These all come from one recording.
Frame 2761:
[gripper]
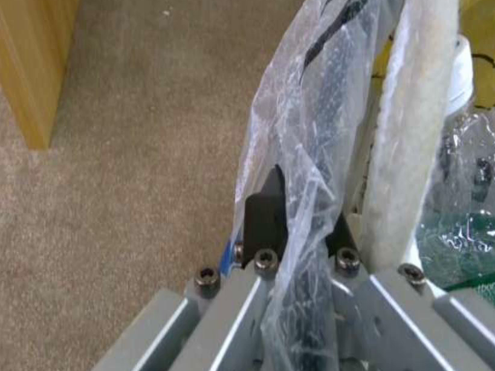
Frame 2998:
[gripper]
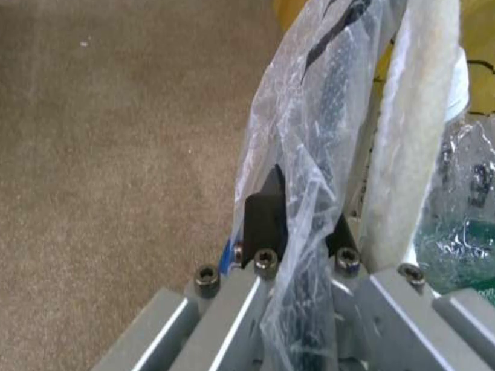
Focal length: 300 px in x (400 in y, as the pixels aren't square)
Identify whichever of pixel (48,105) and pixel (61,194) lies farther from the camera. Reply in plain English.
Pixel (48,105) is deeper.
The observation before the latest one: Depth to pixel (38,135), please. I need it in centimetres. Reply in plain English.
Maybe 42.1 cm.
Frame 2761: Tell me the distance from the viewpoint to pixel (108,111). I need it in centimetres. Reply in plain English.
Looks like 48.9 cm.
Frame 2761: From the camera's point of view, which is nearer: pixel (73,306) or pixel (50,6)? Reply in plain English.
Pixel (73,306) is nearer.
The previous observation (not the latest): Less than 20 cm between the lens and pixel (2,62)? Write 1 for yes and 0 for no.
0
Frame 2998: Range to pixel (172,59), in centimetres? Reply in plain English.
Its depth is about 64.0 cm.
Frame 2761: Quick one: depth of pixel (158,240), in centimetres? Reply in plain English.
About 40.9 cm from the camera.
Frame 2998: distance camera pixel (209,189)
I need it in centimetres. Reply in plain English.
50.5 cm from the camera.
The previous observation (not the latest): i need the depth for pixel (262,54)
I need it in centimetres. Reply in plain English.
Maybe 64.2 cm.
